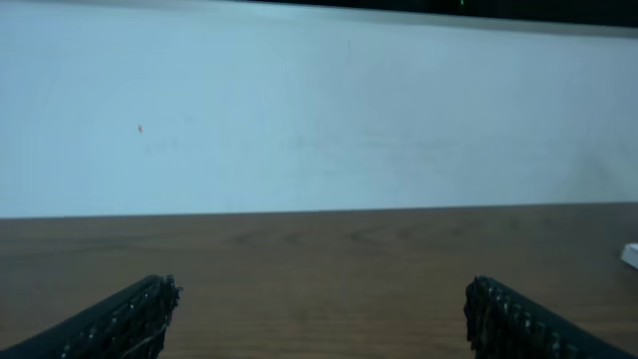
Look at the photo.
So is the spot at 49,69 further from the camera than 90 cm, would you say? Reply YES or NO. NO
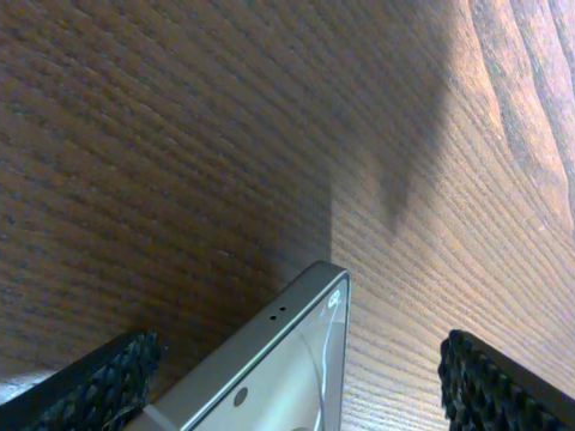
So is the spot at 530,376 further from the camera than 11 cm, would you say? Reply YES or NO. NO
